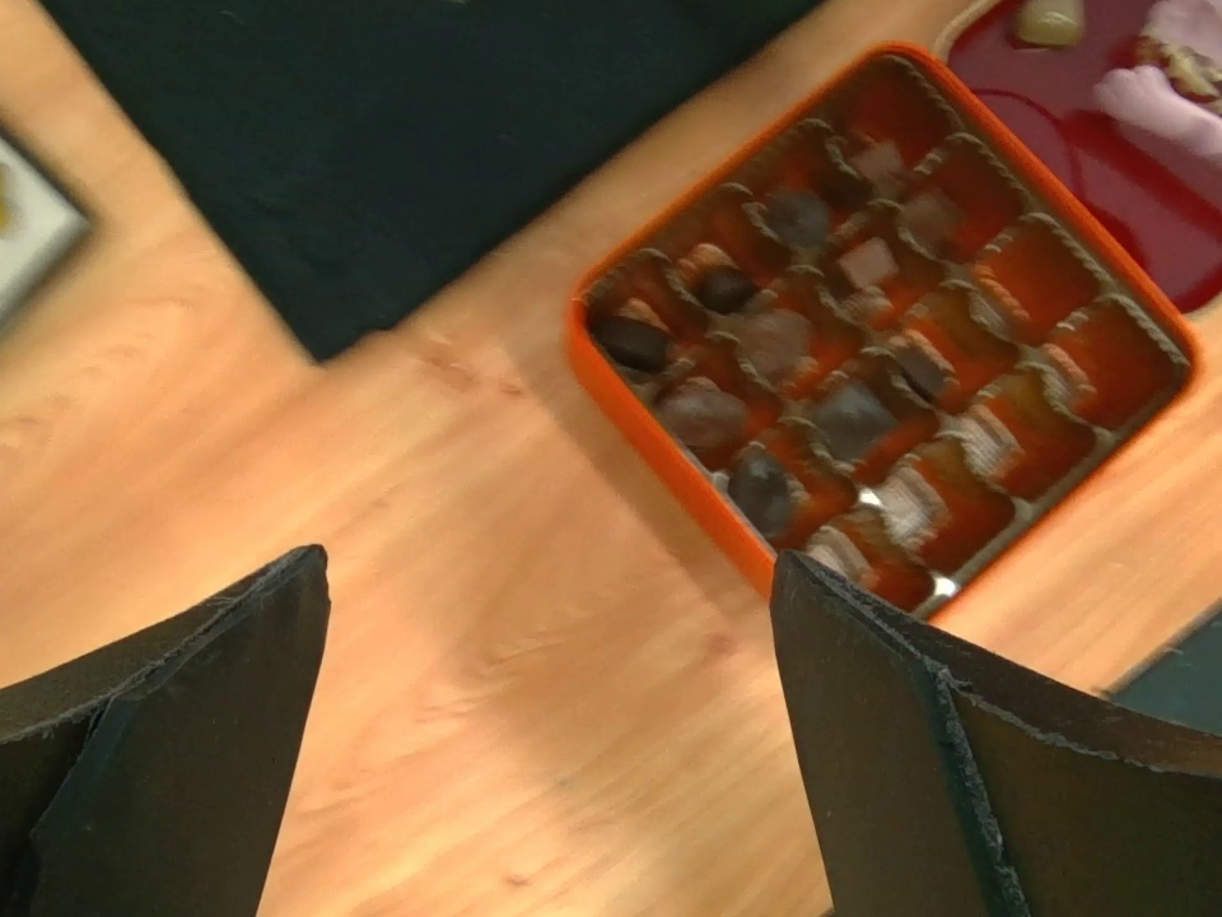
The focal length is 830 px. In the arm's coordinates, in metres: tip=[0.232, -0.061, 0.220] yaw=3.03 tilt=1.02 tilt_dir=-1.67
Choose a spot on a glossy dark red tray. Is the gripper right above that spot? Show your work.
Glossy dark red tray: at (1194, 224)
Where the gripper would land: (563, 580)
Offset right in the picture ≈ 0.286 m
Offset up in the picture ≈ 0.163 m
Picture right, in the arm's axes = (cos(yaw), sin(yaw)) = (cos(3.03), sin(3.03)) = (-0.994, 0.111)
Picture up, in the arm's axes = (-sin(yaw), cos(yaw)) = (-0.111, -0.994)
Move = offset right × picture right + offset up × picture up = 0.286 × (-0.994, 0.111) + 0.163 × (-0.111, -0.994) = (-0.302, -0.130) m
New position = tip + move = (0.232, -0.061) + (-0.302, -0.130) = (-0.070, -0.191) m
Distance to move = √((-0.302)² + (-0.130)²) = 0.329 m
Lined up (within 0.02 m)? 0.329 ≥ 0.02, so no
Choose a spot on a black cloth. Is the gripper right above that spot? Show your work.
Black cloth: at (373, 129)
Where the gripper would land: (563, 580)
Offset right in the picture ≈ -0.087 m
Offset up in the picture ≈ 0.200 m
Picture right, in the arm's axes = (cos(yaw), sin(yaw)) = (cos(3.03), sin(3.03)) = (-0.994, 0.111)
Picture up, in the arm's axes = (-sin(yaw), cos(yaw)) = (-0.111, -0.994)
Move = offset right × picture right + offset up × picture up = -0.087 × (-0.994, 0.111) + 0.200 × (-0.111, -0.994) = (0.064, -0.208) m
New position = tip + move = (0.232, -0.061) + (0.064, -0.208) = (0.296, -0.269) m
Distance to move = √(0.064² + (-0.208)²) = 0.218 m
Lined up (within 0.02 m)? 0.218 ≥ 0.02, so no
